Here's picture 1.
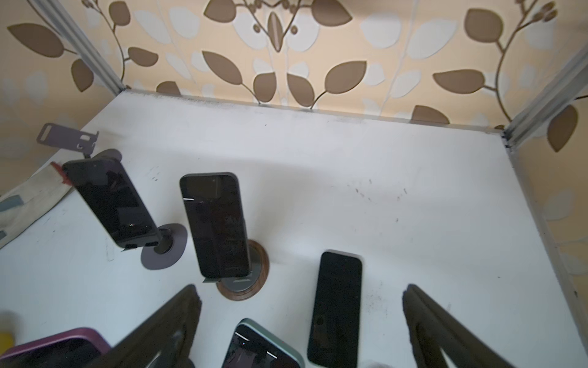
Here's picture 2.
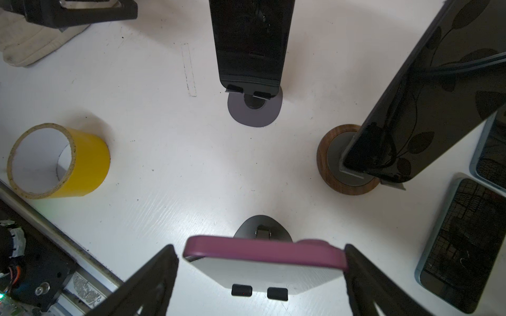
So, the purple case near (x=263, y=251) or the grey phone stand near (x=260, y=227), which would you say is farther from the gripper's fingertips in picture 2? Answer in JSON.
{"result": "grey phone stand"}
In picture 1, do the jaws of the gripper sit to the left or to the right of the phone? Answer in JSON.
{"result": "left"}
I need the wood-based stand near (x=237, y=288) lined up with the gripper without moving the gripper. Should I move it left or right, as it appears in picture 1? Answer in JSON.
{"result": "right"}
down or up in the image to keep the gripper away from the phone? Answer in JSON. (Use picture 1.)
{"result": "up"}
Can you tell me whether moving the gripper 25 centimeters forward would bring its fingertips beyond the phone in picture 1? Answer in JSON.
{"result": true}
